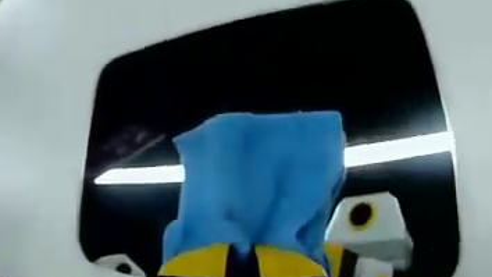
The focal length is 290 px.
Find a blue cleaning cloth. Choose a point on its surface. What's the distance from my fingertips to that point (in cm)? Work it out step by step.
Where the fingertips would meet: pixel (250, 233), depth ≈ 12.8 cm
Blue cleaning cloth: pixel (264, 174), depth ≈ 11.3 cm
Forward = object depth - fingertip depth = 11.3 - 12.8 = -1.5 cm
Right of the fingertips ≈ 0.4 cm
Down from the fingertips ≈ -3.1 cm
Total distance = √(forward² + right² + down²) = √((-1.5)² + 0.4² + (-3.1)²) = 3.5 cm
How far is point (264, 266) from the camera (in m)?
0.088
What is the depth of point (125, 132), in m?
0.193
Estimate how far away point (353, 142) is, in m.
0.127
